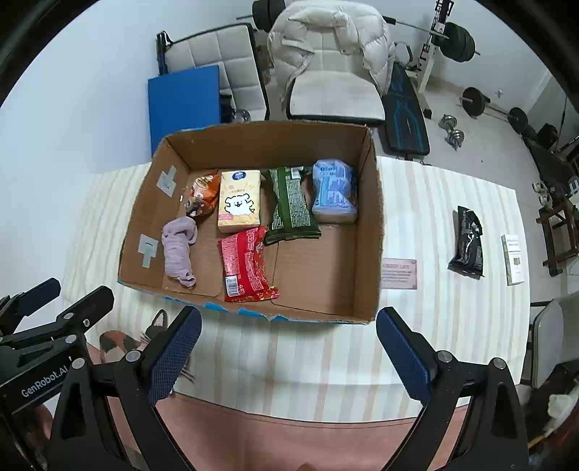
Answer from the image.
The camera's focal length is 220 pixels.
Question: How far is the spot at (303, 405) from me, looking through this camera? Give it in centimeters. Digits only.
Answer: 26.4

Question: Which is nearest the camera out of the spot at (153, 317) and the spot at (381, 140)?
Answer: spot at (153, 317)

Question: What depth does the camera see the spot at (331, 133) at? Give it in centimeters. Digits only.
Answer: 26.9

